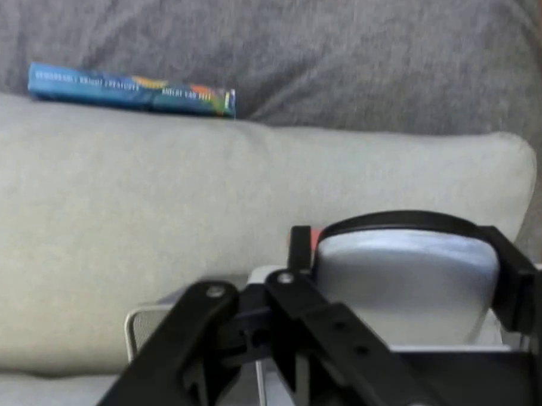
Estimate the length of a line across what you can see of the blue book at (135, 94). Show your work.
True size ≈ 25.8 cm
Edges: (28, 79), (235, 108)
Size in pixels = √((235 - 28)² + (108 - 79)²) = 209 px
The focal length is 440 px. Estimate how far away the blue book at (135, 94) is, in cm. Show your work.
Depth = focal length · true size / size in pixels = 440 · 25.8 / 209 = 54.3 cm
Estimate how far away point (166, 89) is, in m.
0.567
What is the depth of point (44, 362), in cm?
43.7
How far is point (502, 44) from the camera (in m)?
0.675
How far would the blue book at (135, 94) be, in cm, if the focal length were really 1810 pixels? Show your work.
Depth = focal length · true size / size in pixels = 1810 · 25.8 / 209 = 223.4 cm
